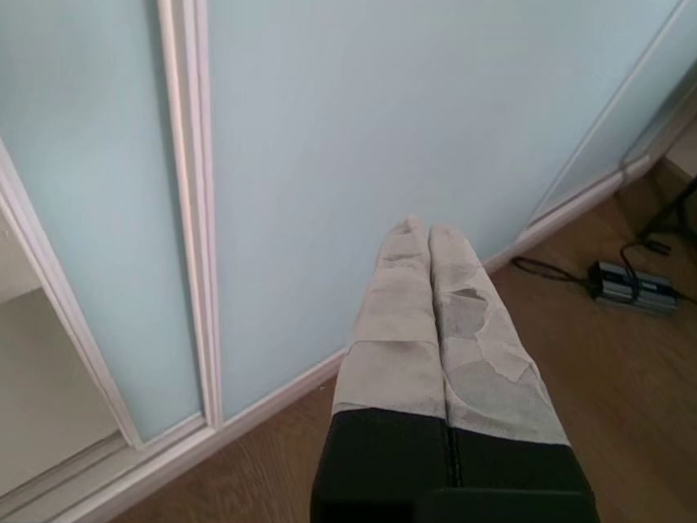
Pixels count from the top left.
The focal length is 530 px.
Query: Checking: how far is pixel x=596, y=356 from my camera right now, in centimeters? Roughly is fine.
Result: approx. 130 centimeters
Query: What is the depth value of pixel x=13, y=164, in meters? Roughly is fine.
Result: approx. 0.35 meters
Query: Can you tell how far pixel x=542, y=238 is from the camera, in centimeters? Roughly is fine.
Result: approx. 148 centimeters
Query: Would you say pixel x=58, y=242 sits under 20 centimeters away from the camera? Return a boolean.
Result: false
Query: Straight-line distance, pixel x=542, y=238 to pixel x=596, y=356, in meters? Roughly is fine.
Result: approx. 0.37 meters
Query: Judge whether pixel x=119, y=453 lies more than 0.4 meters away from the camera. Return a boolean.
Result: true
